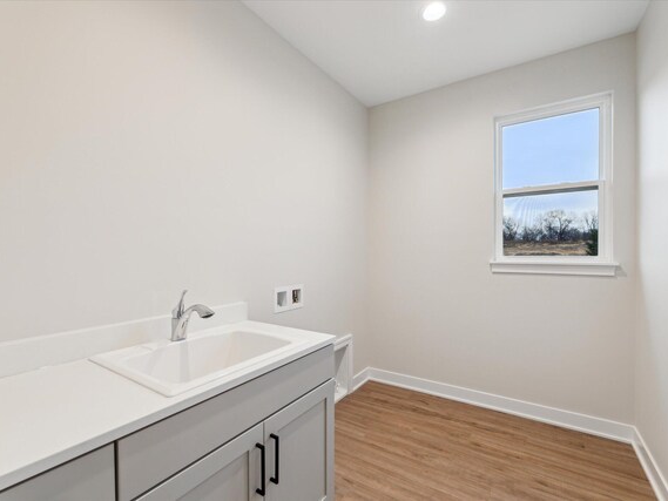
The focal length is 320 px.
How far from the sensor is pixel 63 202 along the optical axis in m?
1.15

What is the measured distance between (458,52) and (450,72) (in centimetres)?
25

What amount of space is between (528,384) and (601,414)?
43 cm

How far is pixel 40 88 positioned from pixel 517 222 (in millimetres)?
2788

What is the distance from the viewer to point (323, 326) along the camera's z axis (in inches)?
96.5

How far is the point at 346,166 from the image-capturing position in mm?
2775

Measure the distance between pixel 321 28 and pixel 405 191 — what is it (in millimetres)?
1418

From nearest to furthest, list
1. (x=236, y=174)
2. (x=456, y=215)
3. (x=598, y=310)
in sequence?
1. (x=236, y=174)
2. (x=598, y=310)
3. (x=456, y=215)

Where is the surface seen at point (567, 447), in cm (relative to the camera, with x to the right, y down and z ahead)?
(146, 123, 202)

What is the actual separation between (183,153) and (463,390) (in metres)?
2.61

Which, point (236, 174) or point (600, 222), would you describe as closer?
point (236, 174)

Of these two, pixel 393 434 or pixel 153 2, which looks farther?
pixel 393 434

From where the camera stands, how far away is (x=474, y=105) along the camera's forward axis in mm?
2559

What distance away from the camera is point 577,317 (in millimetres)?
2228

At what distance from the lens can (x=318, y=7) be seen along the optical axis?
1839 mm

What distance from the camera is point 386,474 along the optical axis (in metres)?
1.79

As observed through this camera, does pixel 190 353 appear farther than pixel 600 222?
No

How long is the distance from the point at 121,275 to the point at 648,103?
9.29 feet

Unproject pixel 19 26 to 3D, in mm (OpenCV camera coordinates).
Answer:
(-1014, -722, 1051)

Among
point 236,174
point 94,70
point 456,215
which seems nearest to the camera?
point 94,70

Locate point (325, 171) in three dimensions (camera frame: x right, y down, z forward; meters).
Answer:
(-0.06, -0.61, 2.50)

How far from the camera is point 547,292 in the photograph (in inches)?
91.3

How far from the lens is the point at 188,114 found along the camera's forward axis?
1540 millimetres
